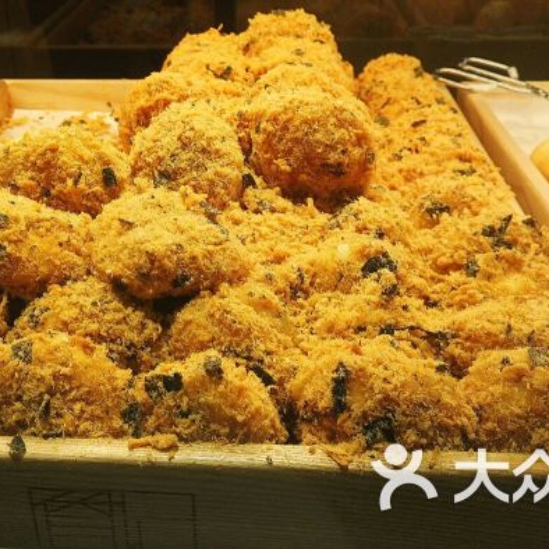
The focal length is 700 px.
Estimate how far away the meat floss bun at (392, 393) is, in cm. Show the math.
Endpoints: (285, 391), (467, 399)
Actual span ≈ 8.5 cm
Span in pixels = √((467 − 285)² + (399 − 391)²) = 182 px
Distance = focal length × actual span ÷ span in pixels = 700 × 8.5 ÷ 182 = 32.7 cm
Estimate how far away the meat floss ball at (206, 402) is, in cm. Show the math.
Endpoints: (126, 410), (281, 415)
Actual span ≈ 7.2 cm
Span in pixels = √((281 − 126)² + (415 − 410)²) = 155 px
Distance = focal length × actual span ÷ span in pixels = 700 × 7.2 ÷ 155 = 32.5 cm
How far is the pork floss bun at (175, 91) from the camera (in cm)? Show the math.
Endpoints: (120, 141), (241, 84)
Actual span ≈ 9.8 cm
Span in pixels = √((241 − 120)² + (141 − 84)²) = 134 px
Distance = focal length × actual span ÷ span in pixels = 700 × 9.8 ÷ 134 = 51.2 cm
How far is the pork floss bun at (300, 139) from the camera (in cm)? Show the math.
Endpoints: (246, 146), (376, 145)
Actual span ≈ 8.5 cm
Span in pixels = √((376 − 246)² + (146 − 145)²) = 130 px
Distance = focal length × actual span ÷ span in pixels = 700 × 8.5 ÷ 130 = 45.8 cm
